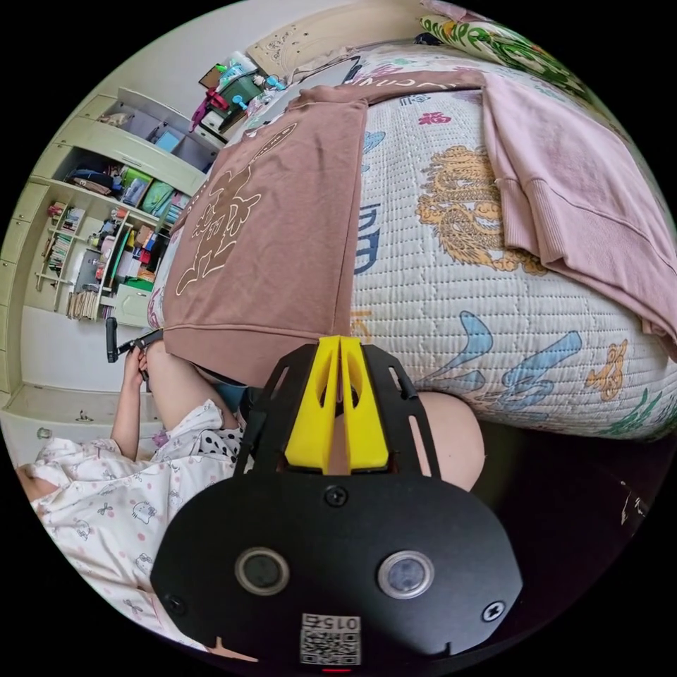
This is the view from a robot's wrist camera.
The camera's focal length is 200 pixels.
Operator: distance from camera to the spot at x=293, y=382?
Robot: It's roughly 8.8 centimetres from the lens.
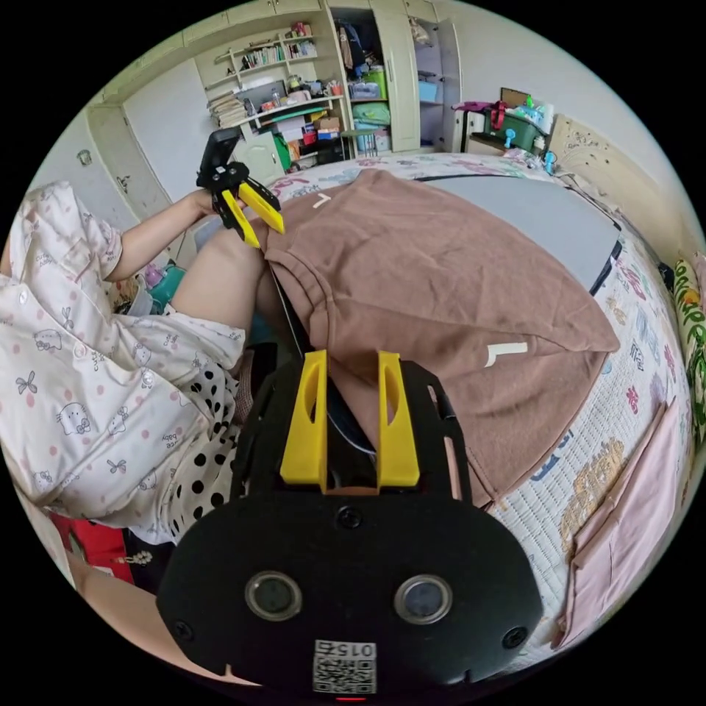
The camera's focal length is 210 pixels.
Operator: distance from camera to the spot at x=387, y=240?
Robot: It's roughly 30.6 centimetres from the lens.
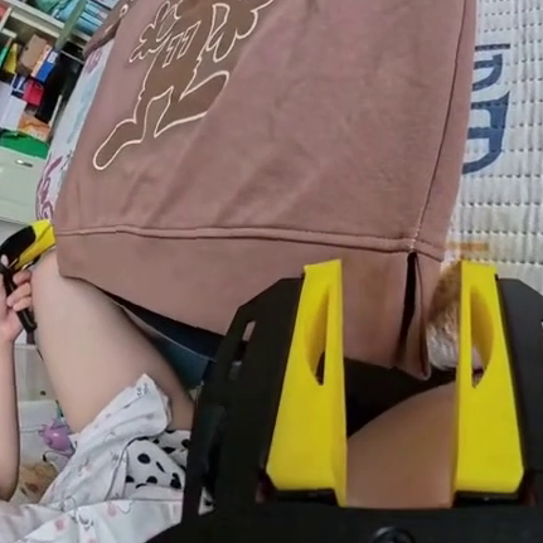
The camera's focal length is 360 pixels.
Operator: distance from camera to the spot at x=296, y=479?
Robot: It's roughly 6.2 centimetres from the lens.
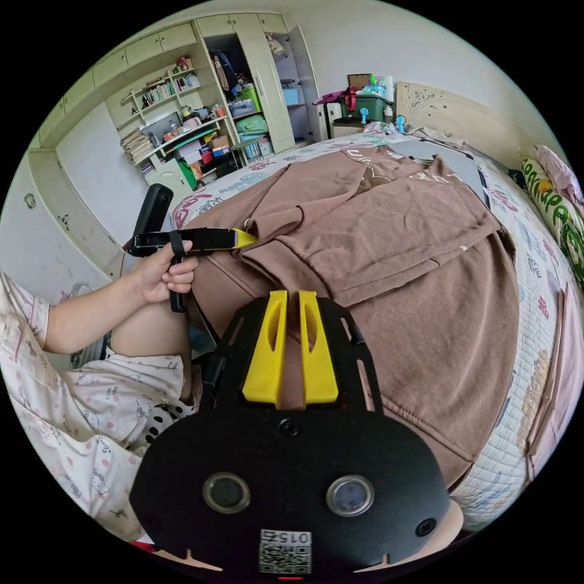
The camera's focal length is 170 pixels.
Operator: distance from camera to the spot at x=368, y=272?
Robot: It's roughly 19.5 centimetres from the lens.
